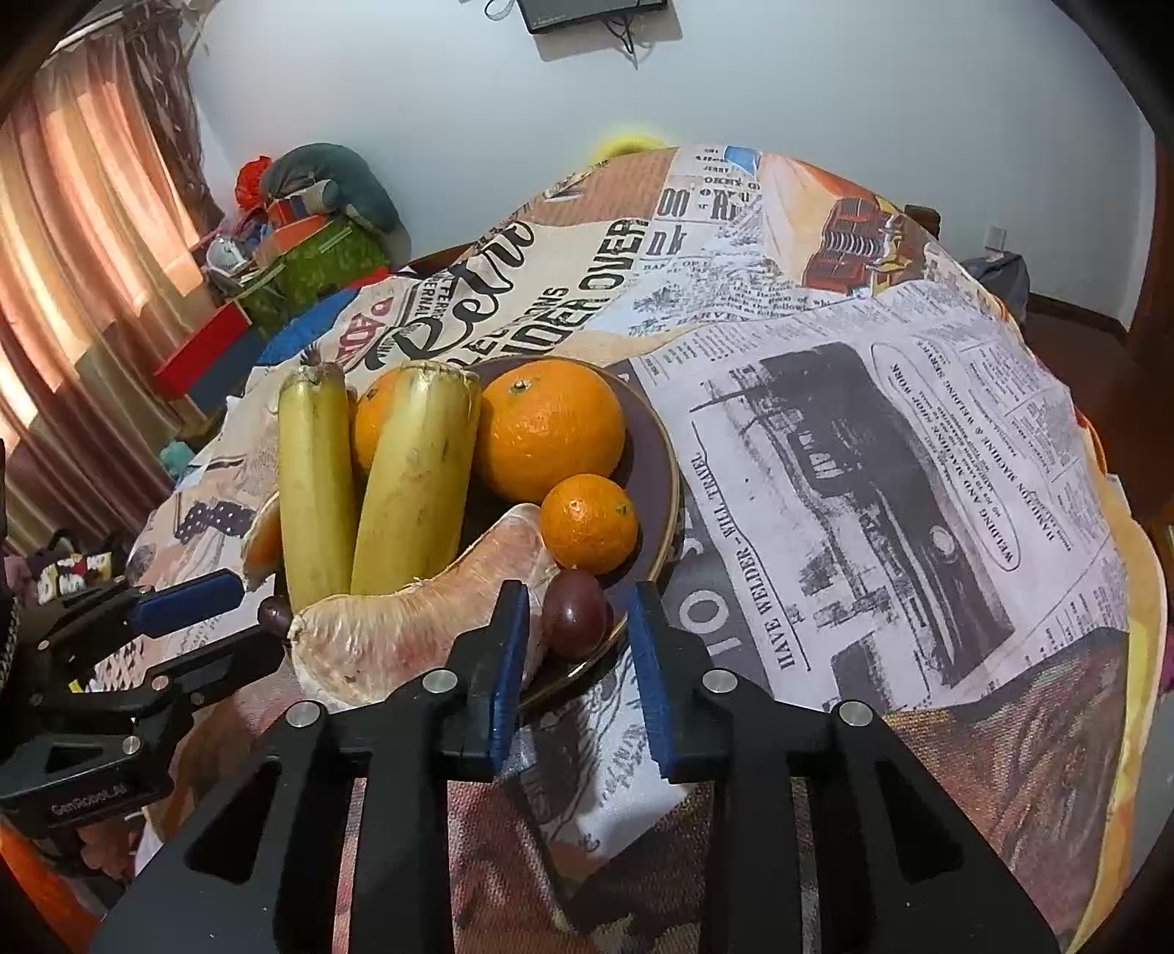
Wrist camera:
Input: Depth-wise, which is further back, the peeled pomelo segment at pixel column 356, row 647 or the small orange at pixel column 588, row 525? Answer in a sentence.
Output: Looking at the peeled pomelo segment at pixel column 356, row 647 and the small orange at pixel column 588, row 525, the one further back is the small orange.
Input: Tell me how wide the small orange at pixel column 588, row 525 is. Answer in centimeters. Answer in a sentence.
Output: To fit around the small orange at pixel column 588, row 525, the fingers should spread 3.1 cm.
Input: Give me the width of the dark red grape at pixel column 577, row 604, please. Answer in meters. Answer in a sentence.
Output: Edge to edge, the dark red grape at pixel column 577, row 604 spans 0.020 m.
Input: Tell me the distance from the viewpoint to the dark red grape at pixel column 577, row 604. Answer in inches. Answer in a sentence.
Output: The dark red grape at pixel column 577, row 604 appears at a camera distance of 5.1 in.
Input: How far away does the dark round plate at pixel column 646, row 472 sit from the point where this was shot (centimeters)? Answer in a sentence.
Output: The estimated depth of the dark round plate at pixel column 646, row 472 from the camera is 17.3 cm.
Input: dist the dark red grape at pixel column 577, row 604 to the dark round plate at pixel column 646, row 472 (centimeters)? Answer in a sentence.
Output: The vector from the dark red grape at pixel column 577, row 604 to the dark round plate at pixel column 646, row 472 has a length of 6.5 cm.
